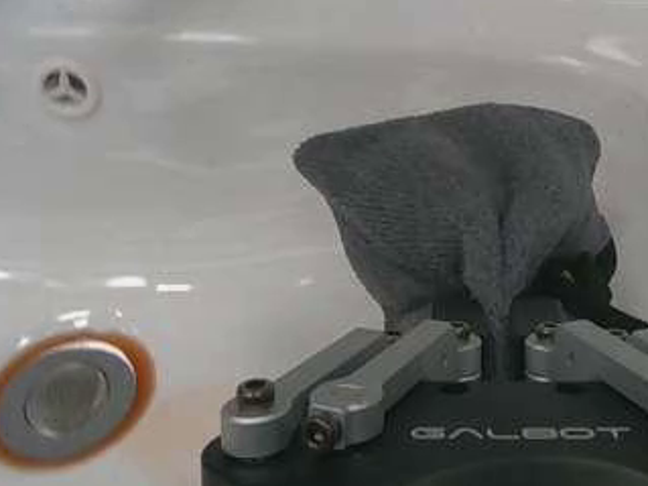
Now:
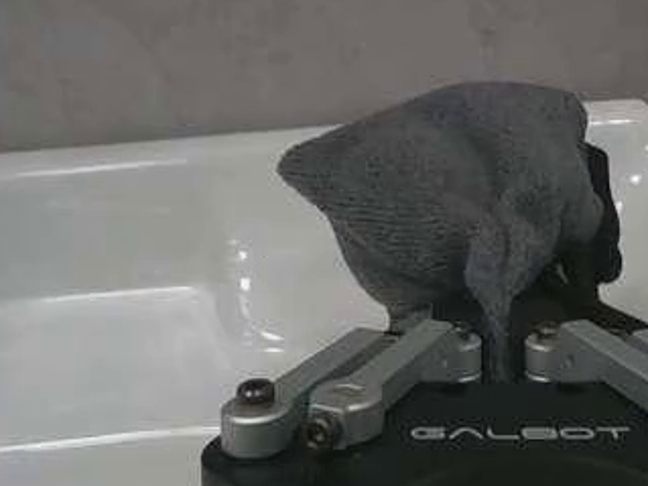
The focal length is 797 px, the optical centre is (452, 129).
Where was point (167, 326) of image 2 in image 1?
out of view
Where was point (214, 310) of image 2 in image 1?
out of view
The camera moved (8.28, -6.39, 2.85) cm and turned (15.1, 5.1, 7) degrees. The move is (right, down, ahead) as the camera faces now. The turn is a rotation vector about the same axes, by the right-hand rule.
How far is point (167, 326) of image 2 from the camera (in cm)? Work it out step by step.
Match in image 1: out of view, so can't triangulate
Depth ≈ 36.8 cm
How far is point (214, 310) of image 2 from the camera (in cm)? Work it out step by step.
Match in image 1: out of view, so can't triangulate
Depth ≈ 37.4 cm
